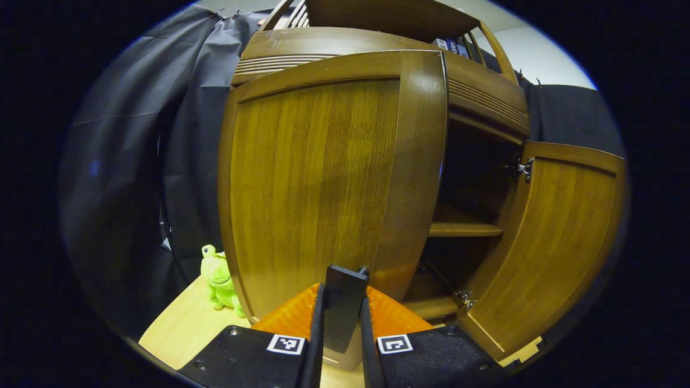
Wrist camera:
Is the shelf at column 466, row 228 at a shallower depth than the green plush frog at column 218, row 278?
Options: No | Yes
Yes
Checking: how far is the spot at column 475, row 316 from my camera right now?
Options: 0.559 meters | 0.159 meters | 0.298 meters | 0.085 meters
0.298 meters
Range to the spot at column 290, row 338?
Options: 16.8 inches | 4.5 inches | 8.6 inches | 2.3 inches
2.3 inches
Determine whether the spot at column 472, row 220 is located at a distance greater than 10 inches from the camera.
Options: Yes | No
Yes
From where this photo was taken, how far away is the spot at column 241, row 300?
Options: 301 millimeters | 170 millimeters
301 millimeters
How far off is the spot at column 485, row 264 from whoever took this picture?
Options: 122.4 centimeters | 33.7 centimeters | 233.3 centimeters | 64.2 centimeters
33.7 centimeters
